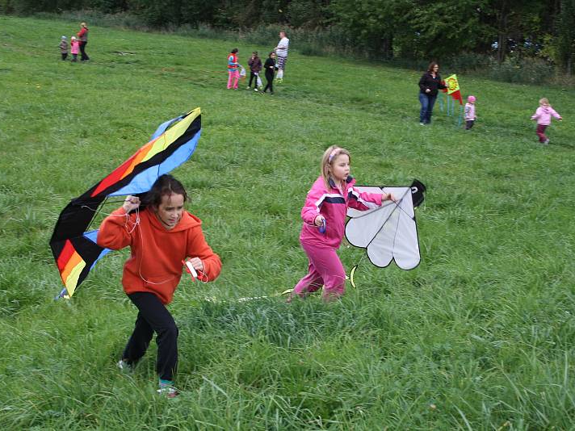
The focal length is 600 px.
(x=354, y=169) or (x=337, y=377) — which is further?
(x=354, y=169)

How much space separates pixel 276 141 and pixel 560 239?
688 centimetres

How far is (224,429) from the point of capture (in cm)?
297

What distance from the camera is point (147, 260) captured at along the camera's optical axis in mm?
3709

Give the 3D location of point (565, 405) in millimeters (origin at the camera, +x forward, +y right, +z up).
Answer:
(3017, 1399, -957)

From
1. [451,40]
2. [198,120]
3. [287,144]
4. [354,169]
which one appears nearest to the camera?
[198,120]

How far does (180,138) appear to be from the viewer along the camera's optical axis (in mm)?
3591

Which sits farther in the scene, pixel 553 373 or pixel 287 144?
pixel 287 144

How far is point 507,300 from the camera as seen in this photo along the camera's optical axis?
4.64m

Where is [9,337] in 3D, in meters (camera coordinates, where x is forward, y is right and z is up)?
(4.30, -2.03, -0.89)

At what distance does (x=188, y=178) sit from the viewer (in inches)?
368

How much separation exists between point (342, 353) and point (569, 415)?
1.30 meters

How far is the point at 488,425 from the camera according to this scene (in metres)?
2.94

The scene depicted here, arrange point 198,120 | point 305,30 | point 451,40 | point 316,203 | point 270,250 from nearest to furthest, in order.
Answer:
point 198,120 < point 316,203 < point 270,250 < point 451,40 < point 305,30

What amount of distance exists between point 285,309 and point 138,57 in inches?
992

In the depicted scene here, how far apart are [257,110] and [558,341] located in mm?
13418

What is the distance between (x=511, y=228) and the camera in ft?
25.4

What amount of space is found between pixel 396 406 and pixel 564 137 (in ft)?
54.0

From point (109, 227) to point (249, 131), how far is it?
33.8ft

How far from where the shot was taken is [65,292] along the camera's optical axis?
5060 mm

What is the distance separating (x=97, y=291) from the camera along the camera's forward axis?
5.43 m

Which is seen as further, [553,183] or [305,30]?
[305,30]

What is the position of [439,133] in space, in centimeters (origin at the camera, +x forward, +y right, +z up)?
(1532, 390, 210)
